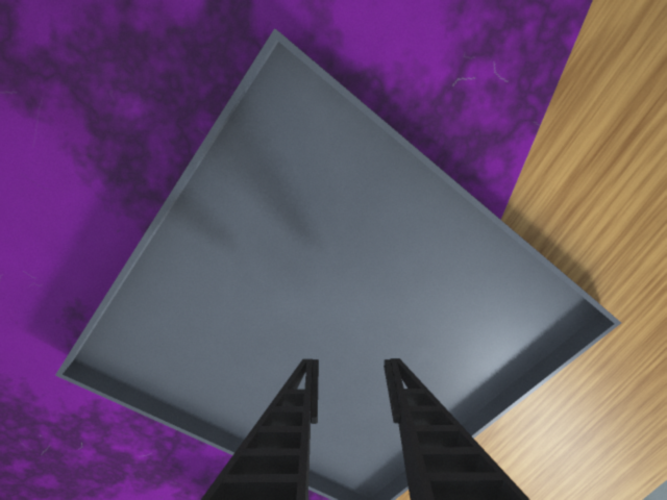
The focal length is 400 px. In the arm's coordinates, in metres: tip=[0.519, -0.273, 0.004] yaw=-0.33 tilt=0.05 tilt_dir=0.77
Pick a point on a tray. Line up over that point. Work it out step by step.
Tray: pixel (326, 284)
Where the gripper would land: (346, 318)
Error right in the picture ≈ -0.009 m
Error up in the picture ≈ 0.017 m
Picture right, in the arm's axes = (cos(yaw), sin(yaw)) = (cos(-0.33), sin(-0.33)) = (0.946, -0.324)
Picture up, in the arm's axes = (-sin(yaw), cos(yaw)) = (0.324, 0.946)
Move = error right * picture right + error up * picture up = -0.009 * (0.946, -0.324) + 0.017 * (0.324, 0.946) = (-0.003, 0.019) m
New position = tip + move = (0.519, -0.273) + (-0.003, 0.019) = (0.516, -0.254) m
Length of the move = sqrt((-0.003)^2 + 0.019^2) = 0.019 m
Already lined up (within 0.02 m)? 0.019 < 0.02, so yes
